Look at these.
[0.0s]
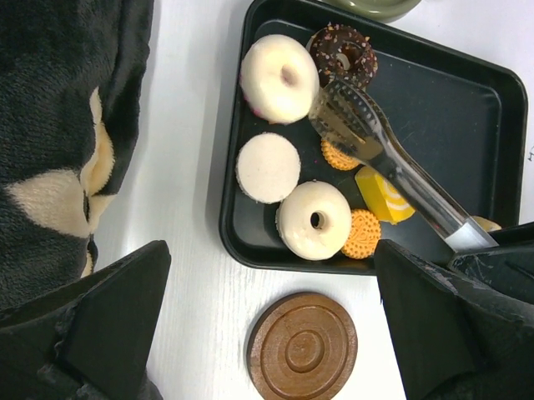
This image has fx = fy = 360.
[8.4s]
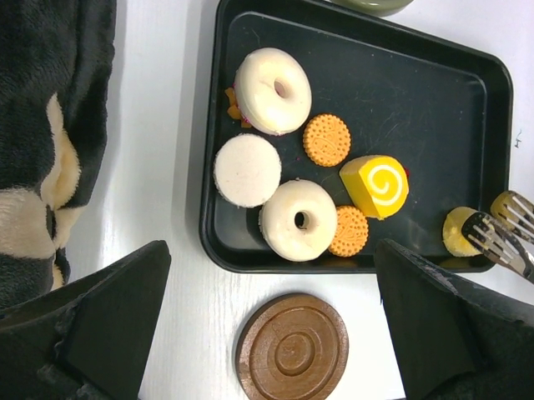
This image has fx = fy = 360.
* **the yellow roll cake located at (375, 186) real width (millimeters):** 56
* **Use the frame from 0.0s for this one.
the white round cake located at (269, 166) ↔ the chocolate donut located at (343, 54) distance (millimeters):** 132
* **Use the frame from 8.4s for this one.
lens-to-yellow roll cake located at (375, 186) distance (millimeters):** 325
